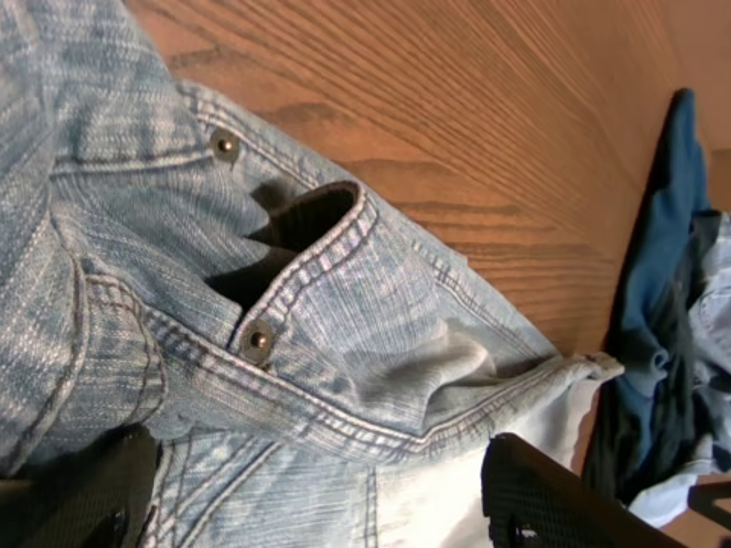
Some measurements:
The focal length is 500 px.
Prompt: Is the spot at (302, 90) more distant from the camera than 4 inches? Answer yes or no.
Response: Yes

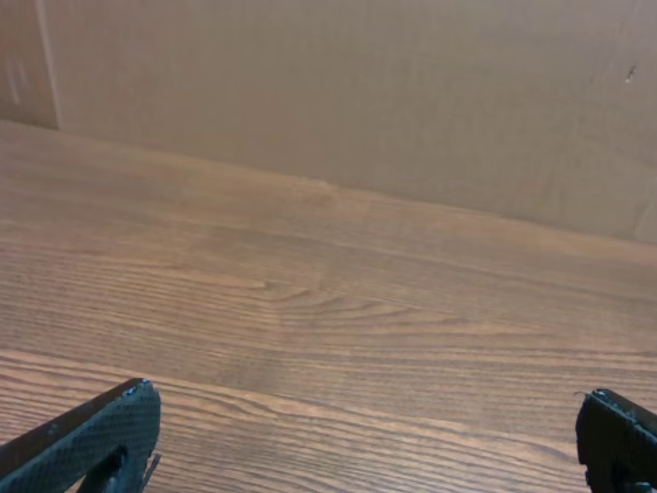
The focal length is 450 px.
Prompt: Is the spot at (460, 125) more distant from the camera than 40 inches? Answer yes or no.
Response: No

